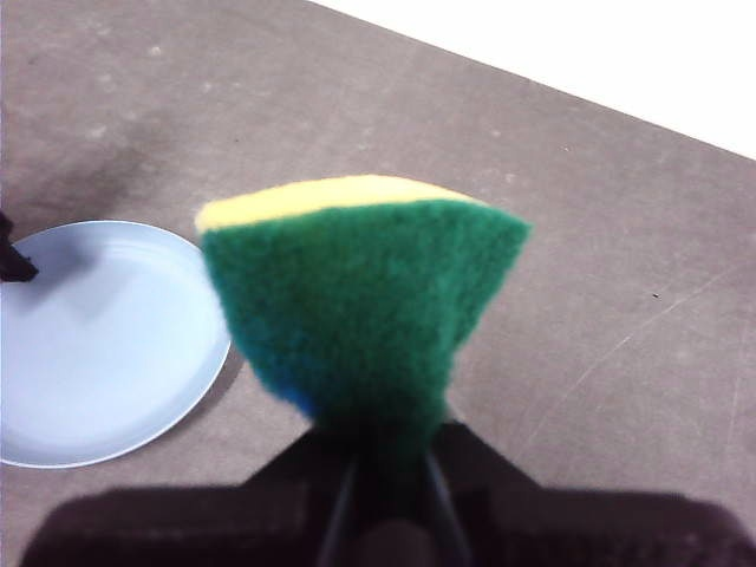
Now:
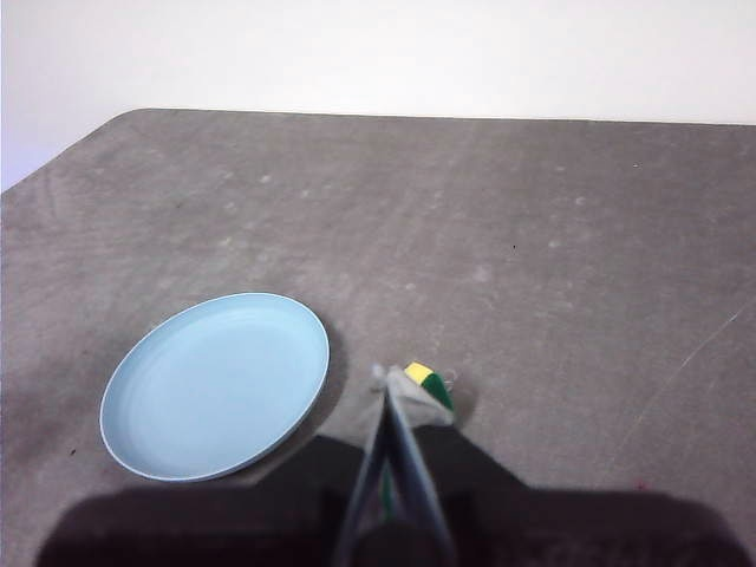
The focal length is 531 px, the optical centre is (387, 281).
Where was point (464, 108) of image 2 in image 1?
[407, 23]
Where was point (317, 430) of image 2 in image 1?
[209, 409]
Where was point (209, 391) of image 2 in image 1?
[74, 345]
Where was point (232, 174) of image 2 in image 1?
[109, 31]
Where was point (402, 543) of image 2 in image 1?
on the gripper
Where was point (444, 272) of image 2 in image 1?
hidden
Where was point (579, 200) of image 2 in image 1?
[509, 177]
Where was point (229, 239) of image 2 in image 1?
[103, 129]
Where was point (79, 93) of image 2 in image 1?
out of view
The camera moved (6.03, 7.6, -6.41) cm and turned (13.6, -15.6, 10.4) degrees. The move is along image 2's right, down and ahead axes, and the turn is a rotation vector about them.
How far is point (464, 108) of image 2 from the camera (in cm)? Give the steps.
In image 1: (407, 23)
Lens distortion: small
With the camera's turn undone = (407, 23) rotated by (-13.6, 15.6, -10.4) degrees = (514, 147)
Shift in x = 514 - 464 = 50 px
Pixels from centre = 514 - 387 = 127 px
Depth = (focal length * move right - pixels from centre * move ahead) / shift = (531 * 6.03 - 127 * (-6.41)) / 50 = (3201.93 - (-814.07)) / 50 = 4016 / 50 = 80.3 cm
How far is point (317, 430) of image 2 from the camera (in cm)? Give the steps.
In image 1: (209, 409)
Lens distortion: small
With the camera's turn undone = (209, 409) rotated by (-13.6, 15.6, -10.4) degrees = (389, 563)
Shift in y = 563 - 430 = 133 px
Pixels from centre = 563 - 281 = 282 px
Depth = (focal length * move down - pixels from centre * move ahead) / shift = (531 * 7.6 - 282 * (-6.41)) / 133 = (4035.6 - (-1807.62)) / 133 = 5843.22 / 133 = 43.9 cm
